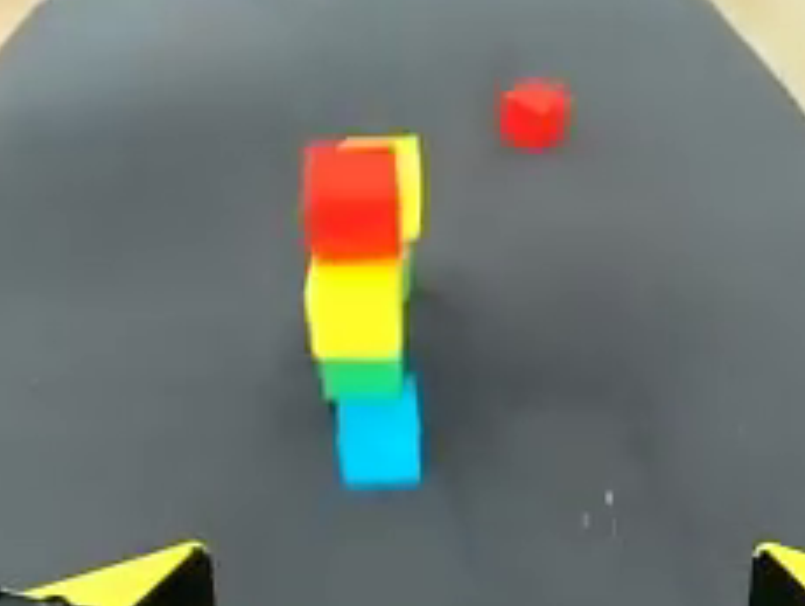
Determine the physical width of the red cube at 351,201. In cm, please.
About 3.0 centimetres across.

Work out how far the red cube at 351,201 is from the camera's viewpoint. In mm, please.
Maybe 224 millimetres.

